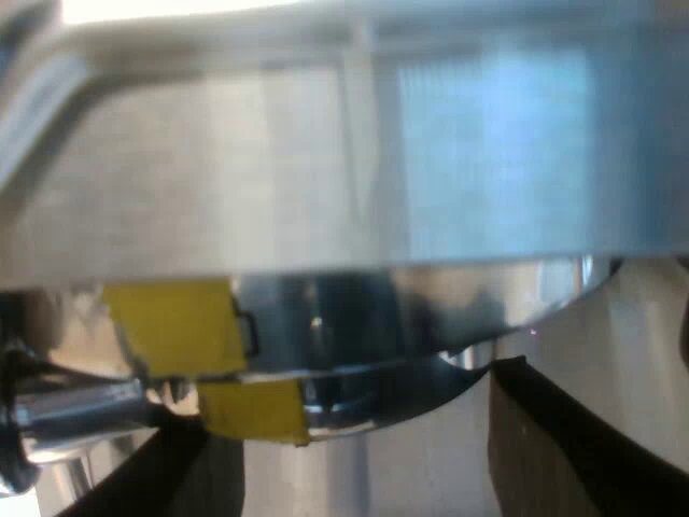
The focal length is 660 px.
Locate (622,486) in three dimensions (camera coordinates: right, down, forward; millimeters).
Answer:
(30, 24, 75)

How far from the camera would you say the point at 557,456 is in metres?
0.086

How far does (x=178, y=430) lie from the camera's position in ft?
0.313

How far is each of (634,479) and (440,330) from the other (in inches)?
1.15

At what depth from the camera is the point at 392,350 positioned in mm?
88

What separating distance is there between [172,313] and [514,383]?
0.055 metres

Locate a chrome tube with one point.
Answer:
[64,416]

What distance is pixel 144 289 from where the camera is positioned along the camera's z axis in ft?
0.263

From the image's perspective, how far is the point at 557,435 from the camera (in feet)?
0.287

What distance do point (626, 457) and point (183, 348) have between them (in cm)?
5.6

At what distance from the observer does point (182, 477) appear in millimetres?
84

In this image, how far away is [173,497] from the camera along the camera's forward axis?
0.080 meters

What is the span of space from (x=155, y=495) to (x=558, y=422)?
0.175ft

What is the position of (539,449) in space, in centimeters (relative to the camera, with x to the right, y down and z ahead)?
(2.6, 2.5, 9.2)

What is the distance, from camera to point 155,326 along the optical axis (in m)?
0.080
